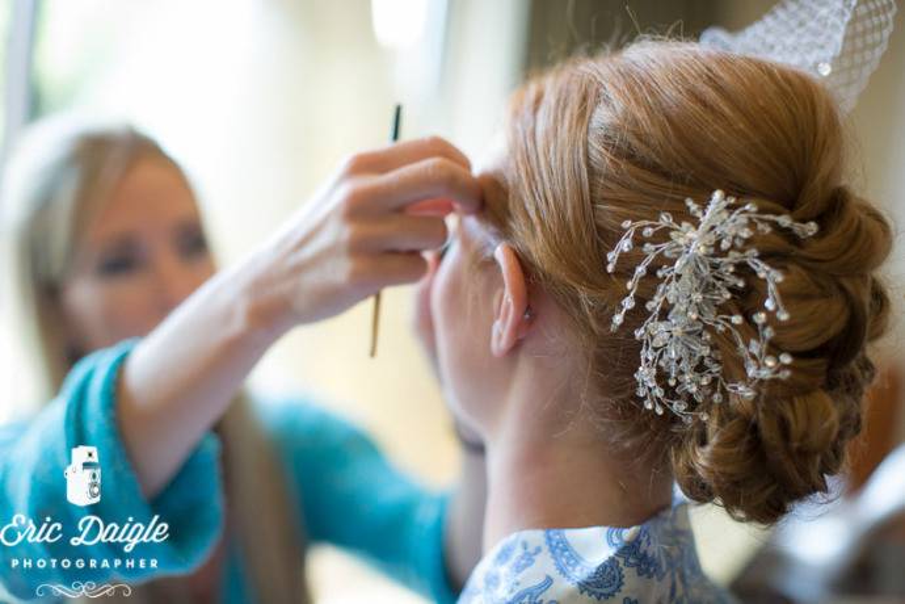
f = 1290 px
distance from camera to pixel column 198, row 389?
762 mm
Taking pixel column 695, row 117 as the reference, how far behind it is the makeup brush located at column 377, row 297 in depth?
138 mm
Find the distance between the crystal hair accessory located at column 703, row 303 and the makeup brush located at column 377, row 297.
232 mm
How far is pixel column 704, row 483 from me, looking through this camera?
666 mm
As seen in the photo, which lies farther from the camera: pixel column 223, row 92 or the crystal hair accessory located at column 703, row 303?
Pixel column 223, row 92
